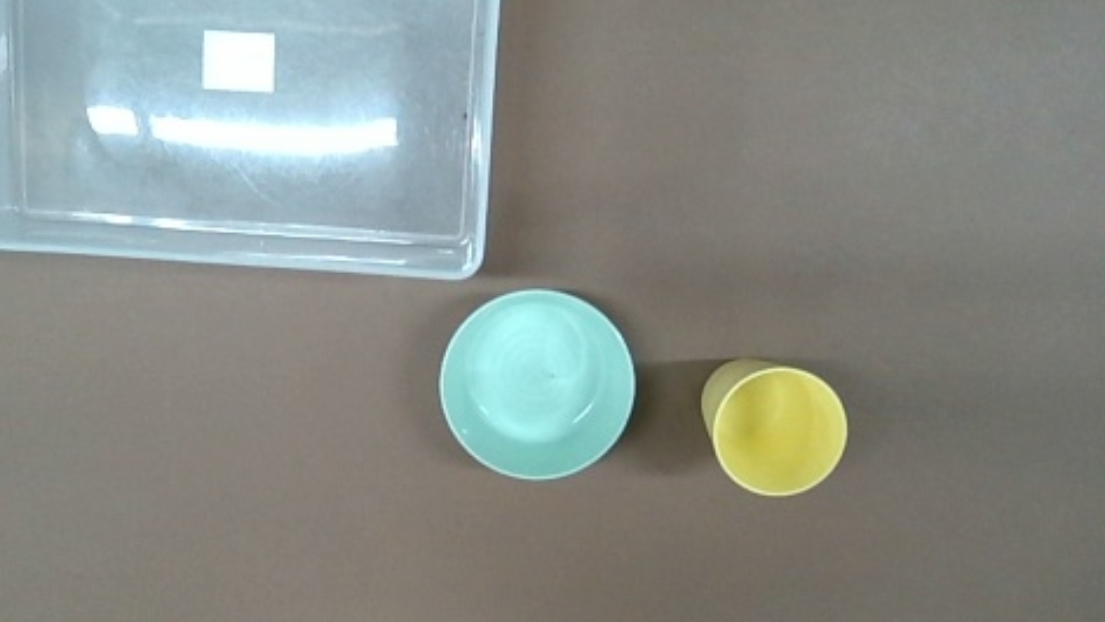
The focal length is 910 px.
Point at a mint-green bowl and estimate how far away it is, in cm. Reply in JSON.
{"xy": [536, 379], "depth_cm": 60.3}
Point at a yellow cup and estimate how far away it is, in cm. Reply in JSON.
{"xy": [775, 421], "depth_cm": 58.4}
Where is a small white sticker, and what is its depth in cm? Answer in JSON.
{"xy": [238, 57], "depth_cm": 57.0}
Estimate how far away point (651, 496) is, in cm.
61.8
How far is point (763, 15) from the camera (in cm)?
56.2
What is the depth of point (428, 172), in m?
0.582
